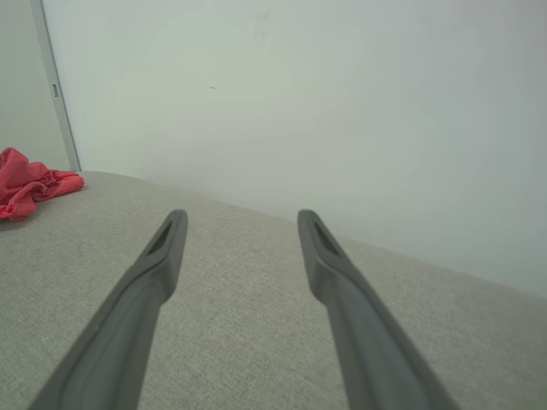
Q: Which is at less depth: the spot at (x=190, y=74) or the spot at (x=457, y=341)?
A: The spot at (x=457, y=341)
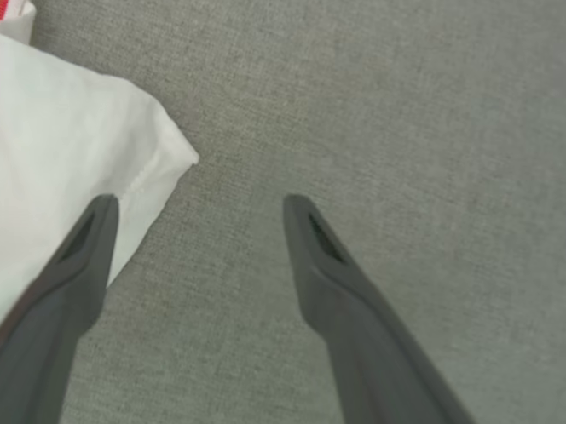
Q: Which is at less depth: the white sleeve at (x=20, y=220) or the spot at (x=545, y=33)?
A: The white sleeve at (x=20, y=220)
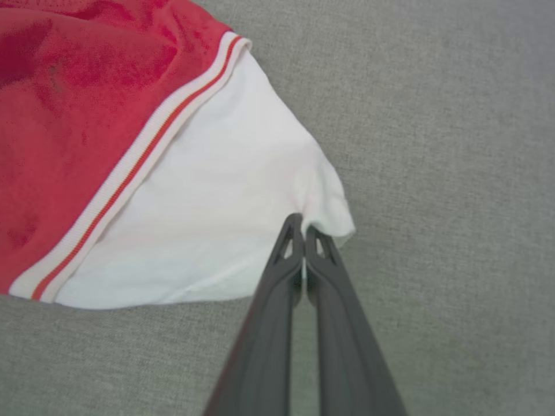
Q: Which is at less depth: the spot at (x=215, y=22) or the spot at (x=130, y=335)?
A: The spot at (x=130, y=335)
